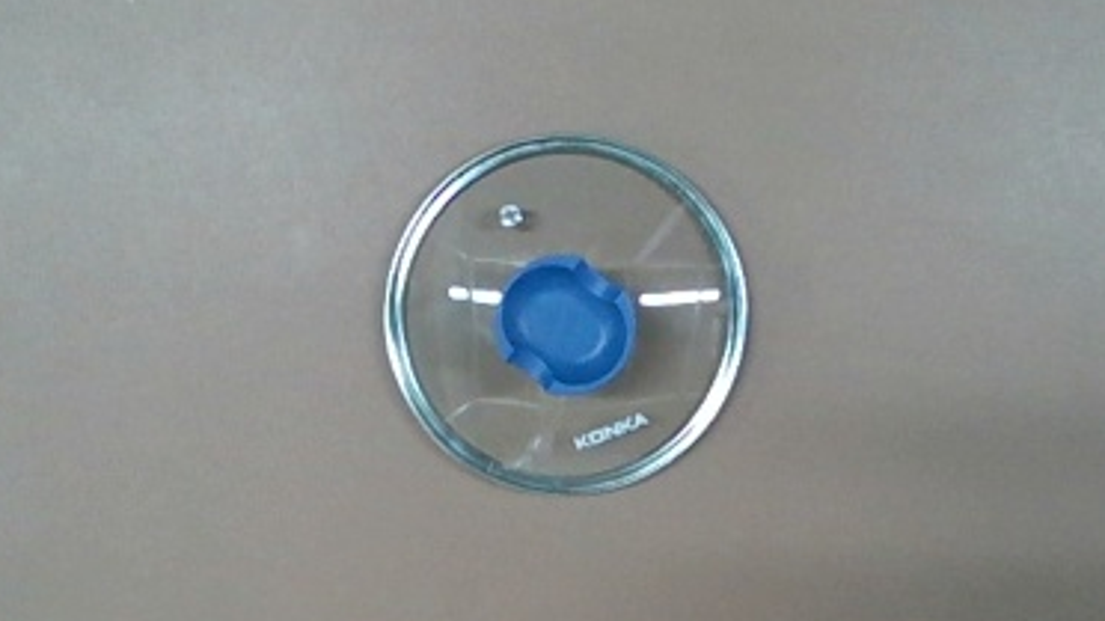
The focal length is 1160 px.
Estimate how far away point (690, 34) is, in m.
0.539
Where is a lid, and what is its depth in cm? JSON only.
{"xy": [565, 298], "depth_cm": 50.6}
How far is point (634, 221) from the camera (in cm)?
55.2
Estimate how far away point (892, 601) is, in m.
0.577
